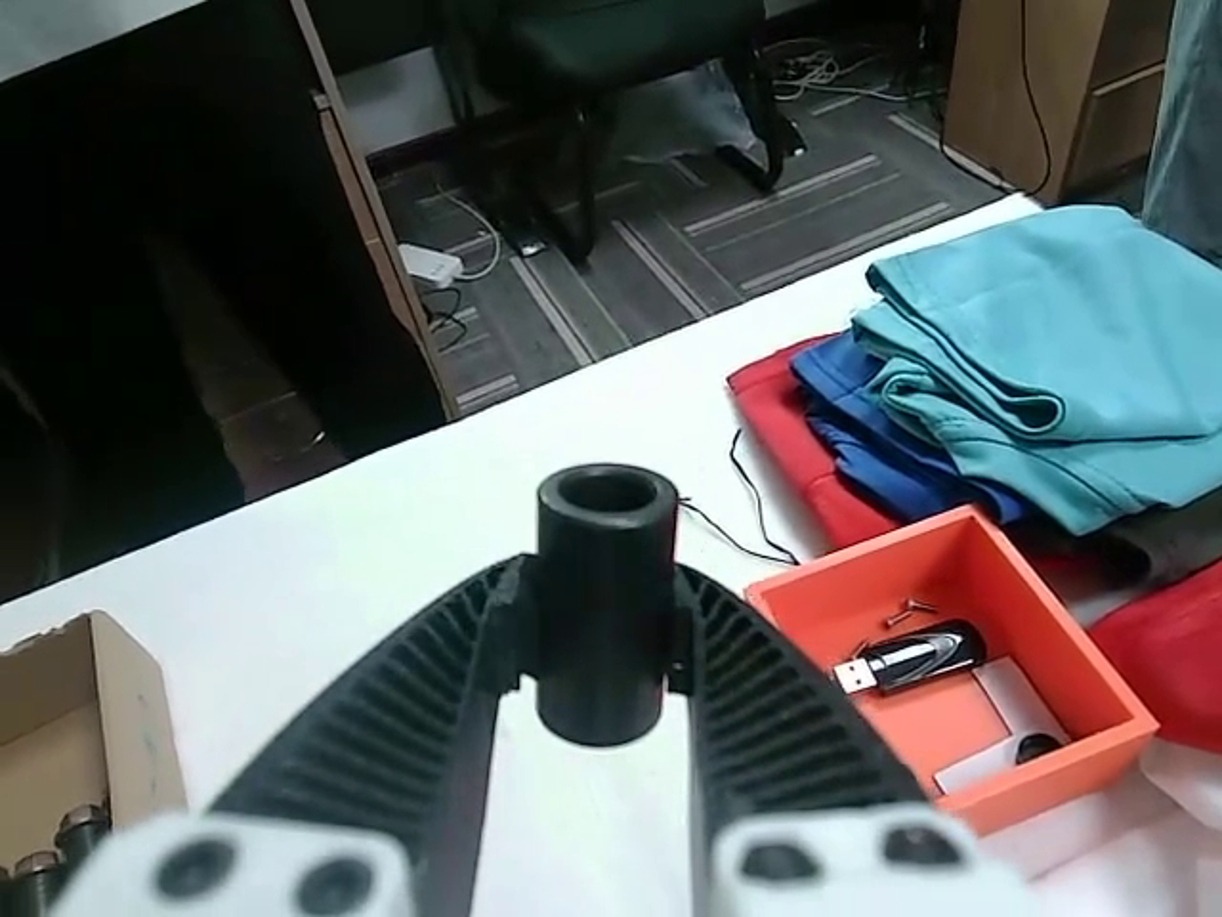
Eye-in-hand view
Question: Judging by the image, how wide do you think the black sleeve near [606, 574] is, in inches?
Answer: The span of the black sleeve near [606, 574] from edge to edge is 0.8 inches.

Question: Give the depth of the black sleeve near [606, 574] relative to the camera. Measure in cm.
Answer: In this image, the depth of the black sleeve near [606, 574] is roughly 12.1 centimeters.

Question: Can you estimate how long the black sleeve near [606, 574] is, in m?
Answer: Physically, the black sleeve near [606, 574] is about 0.044 meters in length.

